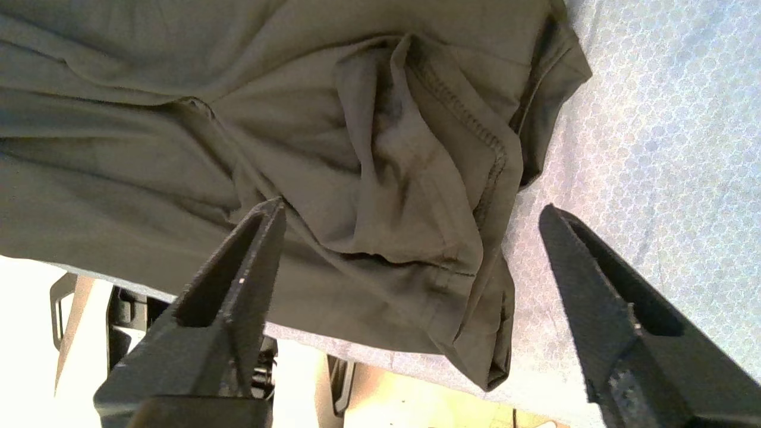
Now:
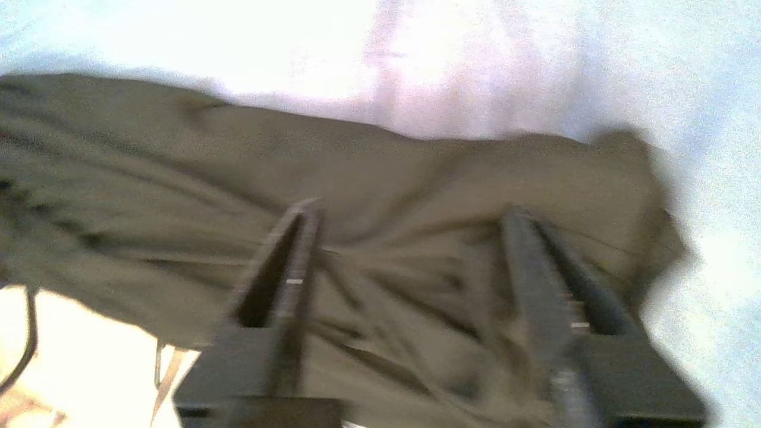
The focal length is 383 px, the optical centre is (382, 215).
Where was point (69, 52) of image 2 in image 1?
out of view
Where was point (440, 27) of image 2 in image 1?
out of view
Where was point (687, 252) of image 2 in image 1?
[593, 76]
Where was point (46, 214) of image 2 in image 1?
out of view
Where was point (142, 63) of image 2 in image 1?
out of view
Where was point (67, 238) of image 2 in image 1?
out of view
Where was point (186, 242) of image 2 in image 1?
[10, 114]
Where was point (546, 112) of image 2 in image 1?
out of view
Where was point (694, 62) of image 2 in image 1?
out of view
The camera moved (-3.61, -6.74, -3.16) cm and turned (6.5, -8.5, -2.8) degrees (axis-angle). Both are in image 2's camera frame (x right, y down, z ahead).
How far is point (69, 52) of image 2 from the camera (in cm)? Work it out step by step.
In image 1: out of view, so can't triangulate
Depth ≈ 32.3 cm
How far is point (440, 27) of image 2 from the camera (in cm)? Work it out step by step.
In image 1: out of view, so can't triangulate
Depth ≈ 24.5 cm
